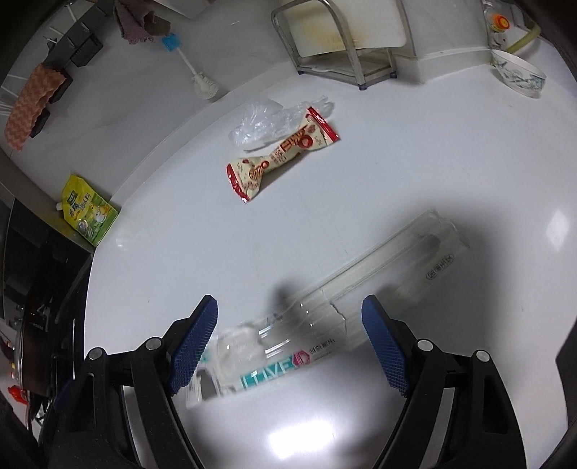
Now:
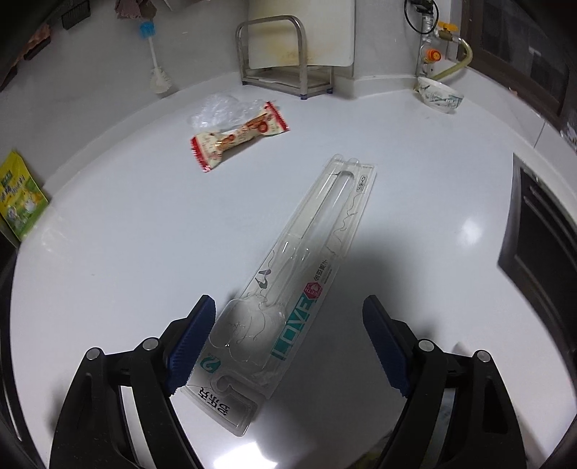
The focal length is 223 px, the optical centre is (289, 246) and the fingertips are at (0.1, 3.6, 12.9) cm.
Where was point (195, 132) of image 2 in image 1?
[236, 151]
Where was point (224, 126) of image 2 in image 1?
[268, 138]
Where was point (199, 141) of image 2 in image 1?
[234, 170]
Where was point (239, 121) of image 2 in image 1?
[284, 131]
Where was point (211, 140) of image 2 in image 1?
[244, 169]
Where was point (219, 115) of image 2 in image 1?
[259, 129]
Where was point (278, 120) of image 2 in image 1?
[324, 129]
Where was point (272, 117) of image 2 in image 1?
[315, 128]
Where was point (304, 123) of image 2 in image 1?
[359, 126]
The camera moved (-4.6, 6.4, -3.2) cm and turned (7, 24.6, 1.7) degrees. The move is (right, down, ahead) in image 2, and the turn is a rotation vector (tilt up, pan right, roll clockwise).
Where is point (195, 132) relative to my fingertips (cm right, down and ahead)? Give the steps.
Match in image 1: (236, 151)
Lens distortion: too large to triangulate
Estimated depth: about 25.9 cm
Right of the camera: about -13.0 cm
Down from the camera: about -15.8 cm
From the fingertips = (right, down, depth) - fingertips = (-13.0, -15.8, 25.9) - (0.1, 3.6, 12.9) = (-13.1, -19.4, 13.0) cm
Between the fingers? no
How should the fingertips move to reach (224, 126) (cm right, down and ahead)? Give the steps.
Match in image 1: (268, 138)
Lens distortion: too large to triangulate
Estimated depth: about 26.2 cm
Right of the camera: about -8.9 cm
Down from the camera: about -16.3 cm
From the fingertips = (right, down, depth) - fingertips = (-8.9, -16.3, 26.2) - (0.1, 3.6, 12.9) = (-9.0, -19.9, 13.3) cm
Between the fingers? no
